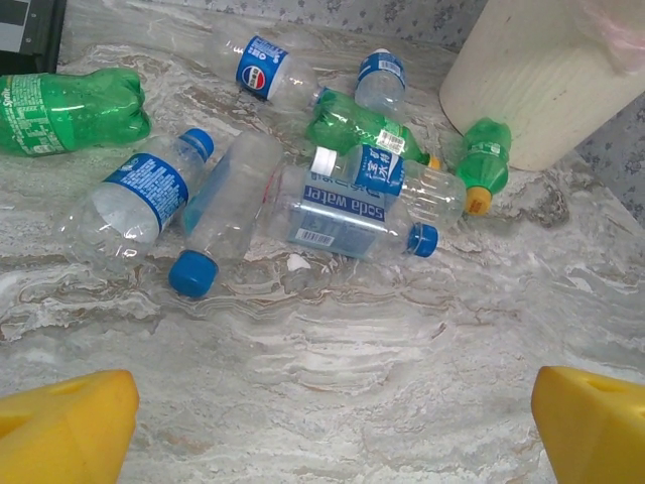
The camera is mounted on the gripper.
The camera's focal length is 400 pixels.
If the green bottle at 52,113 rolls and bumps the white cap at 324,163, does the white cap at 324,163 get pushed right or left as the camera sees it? right
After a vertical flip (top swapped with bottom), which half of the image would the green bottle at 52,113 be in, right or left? left
